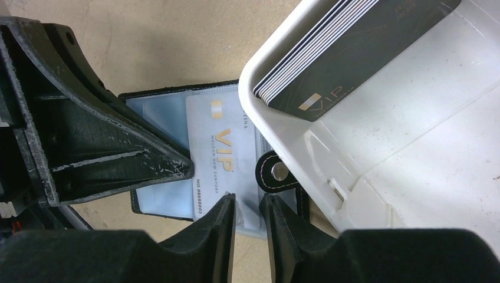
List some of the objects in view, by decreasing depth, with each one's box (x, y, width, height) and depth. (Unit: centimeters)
1. white VIP card: [186, 90, 75, 140]; 16.4 cm
2. black card holder: [119, 80, 190, 141]; 15.8 cm
3. white plastic tray: [239, 0, 261, 255]; 13.2 cm

